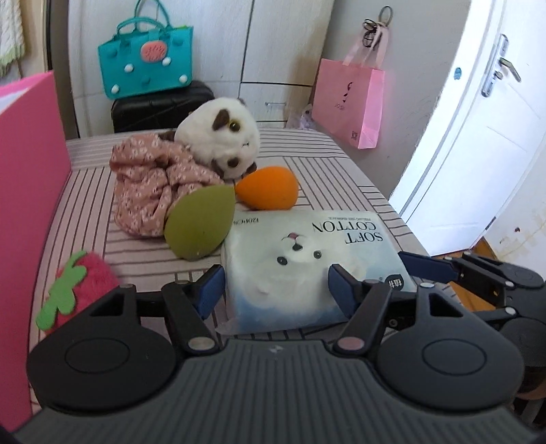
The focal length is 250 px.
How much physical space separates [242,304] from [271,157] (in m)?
0.191

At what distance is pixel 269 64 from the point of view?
94.1cm

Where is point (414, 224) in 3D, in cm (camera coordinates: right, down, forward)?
(53.3, 5.3, 87.4)

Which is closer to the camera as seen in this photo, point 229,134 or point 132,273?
point 132,273

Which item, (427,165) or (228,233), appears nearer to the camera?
(228,233)

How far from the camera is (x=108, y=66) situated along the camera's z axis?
1.813 feet

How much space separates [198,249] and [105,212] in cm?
10.1

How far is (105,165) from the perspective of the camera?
0.225 meters

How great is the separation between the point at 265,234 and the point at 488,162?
100.8cm

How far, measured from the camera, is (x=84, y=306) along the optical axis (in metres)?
0.095

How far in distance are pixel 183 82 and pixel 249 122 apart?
2.184 feet

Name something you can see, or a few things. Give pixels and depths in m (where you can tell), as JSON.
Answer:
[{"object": "tall pink box", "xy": [31, 205]}, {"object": "green egg-shaped sponge", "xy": [200, 222], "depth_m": 0.159}, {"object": "soft tissue pack", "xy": [307, 260], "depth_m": 0.166}, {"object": "red plush strawberry", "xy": [85, 280], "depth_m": 0.105}, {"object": "crumpled pink floral cloth", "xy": [154, 184], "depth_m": 0.176}, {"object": "striped table", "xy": [341, 171], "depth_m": 0.300}]

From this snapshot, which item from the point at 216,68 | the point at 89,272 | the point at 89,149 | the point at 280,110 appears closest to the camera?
the point at 89,272

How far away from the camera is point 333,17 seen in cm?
86.1

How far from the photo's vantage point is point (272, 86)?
1023mm

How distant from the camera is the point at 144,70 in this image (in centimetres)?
62.3

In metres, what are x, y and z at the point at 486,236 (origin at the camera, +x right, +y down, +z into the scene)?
(1.297, 0.158, 1.159)

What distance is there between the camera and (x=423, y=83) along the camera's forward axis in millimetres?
544
